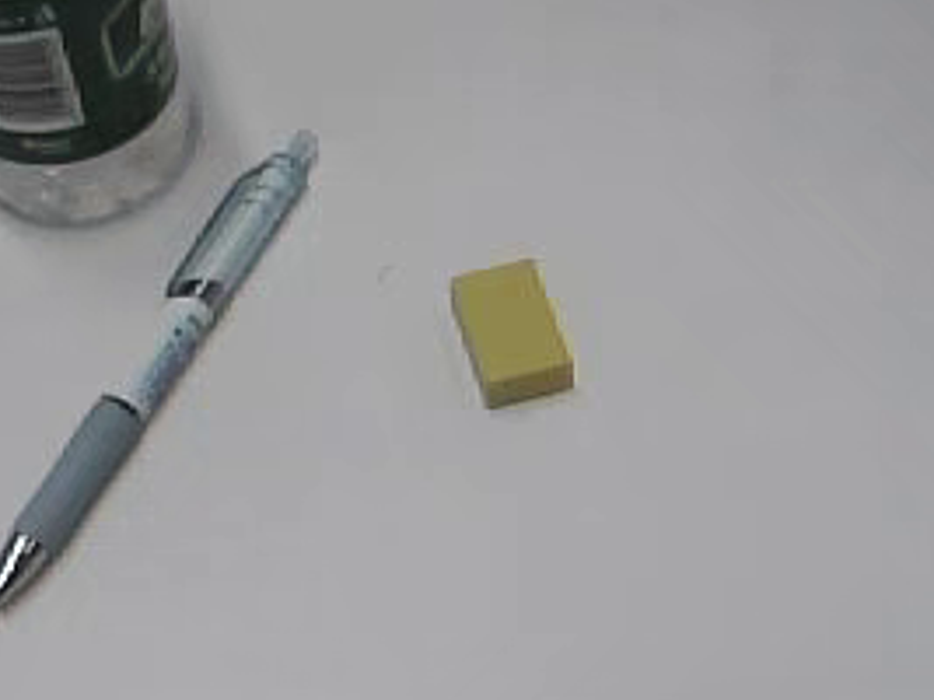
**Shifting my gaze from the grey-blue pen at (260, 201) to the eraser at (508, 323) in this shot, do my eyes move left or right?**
right

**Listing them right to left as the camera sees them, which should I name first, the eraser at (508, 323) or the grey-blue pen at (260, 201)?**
the eraser

